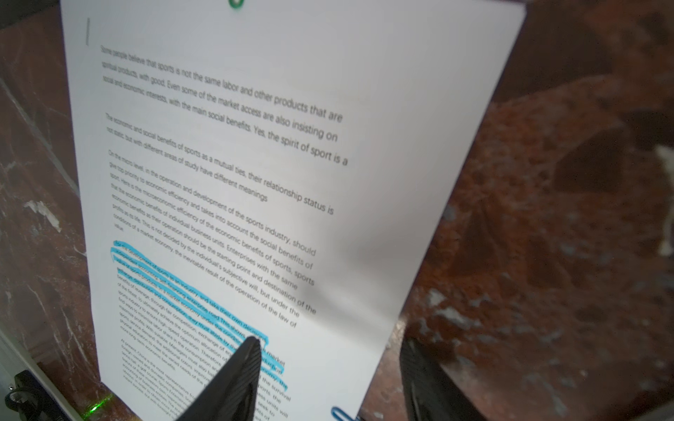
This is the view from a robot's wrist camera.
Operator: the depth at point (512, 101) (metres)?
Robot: 0.067 metres
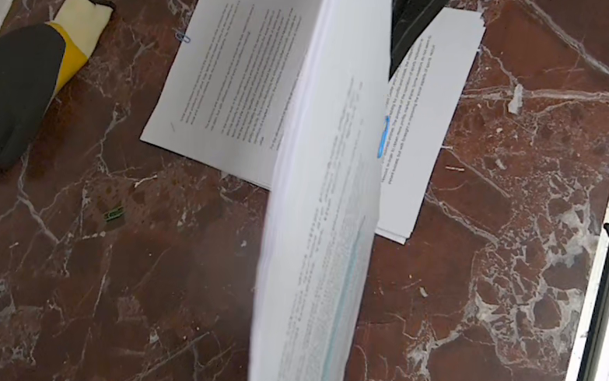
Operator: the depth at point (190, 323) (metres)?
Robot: 0.497 metres
